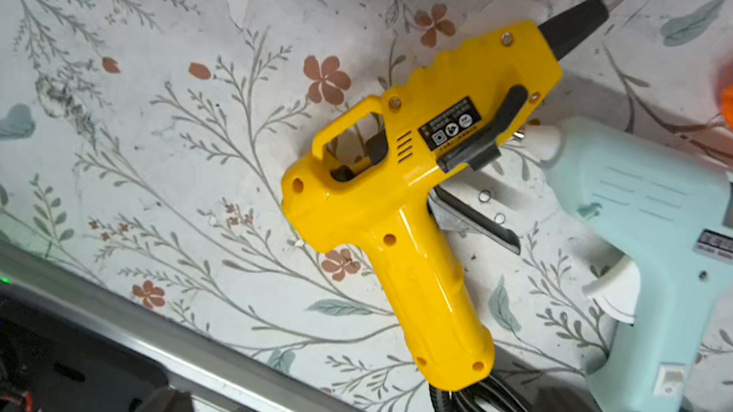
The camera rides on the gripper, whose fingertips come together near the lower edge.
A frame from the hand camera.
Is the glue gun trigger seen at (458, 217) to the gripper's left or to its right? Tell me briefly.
Right, that's it.

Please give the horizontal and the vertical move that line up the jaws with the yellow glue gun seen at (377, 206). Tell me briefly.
Move 0.0 cm to the right and 0.3 cm up.

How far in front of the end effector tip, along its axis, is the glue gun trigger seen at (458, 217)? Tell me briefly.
9.1 cm or so.

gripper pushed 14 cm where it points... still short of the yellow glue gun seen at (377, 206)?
No

